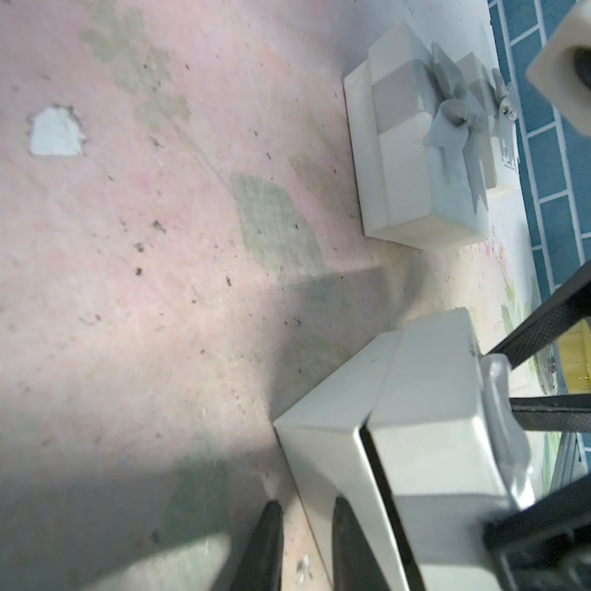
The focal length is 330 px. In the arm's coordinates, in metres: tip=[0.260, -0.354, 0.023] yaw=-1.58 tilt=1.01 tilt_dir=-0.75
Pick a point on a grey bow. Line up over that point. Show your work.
Grey bow: pixel (456, 113)
Where the gripper would land: (306, 504)
Offset right in the image ≈ 0.055 m
Offset up in the image ≈ 0.137 m
Image right, in the arm's axes = (cos(yaw), sin(yaw)) = (cos(-1.58), sin(-1.58)) = (-0.009, -1.000)
Image up, in the arm's axes = (-sin(yaw), cos(yaw)) = (1.000, -0.009)
Move = offset right · image right + offset up · image up = 0.055 · (-0.009, -1.000) + 0.137 · (1.000, -0.009) = (0.137, -0.056) m
Goal = tip + move = (0.260, -0.354) + (0.137, -0.056) = (0.397, -0.410) m
Distance to move = √(0.137² + (-0.056)²) = 0.148 m
Lined up to begin with (within 0.02 m)? 0.148 ≥ 0.02, so no
